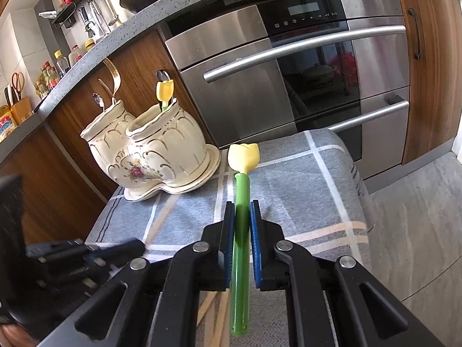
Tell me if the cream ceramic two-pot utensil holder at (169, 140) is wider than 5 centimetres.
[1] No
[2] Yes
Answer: [2] Yes
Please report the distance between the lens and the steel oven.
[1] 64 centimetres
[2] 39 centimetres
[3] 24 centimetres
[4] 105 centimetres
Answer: [2] 39 centimetres
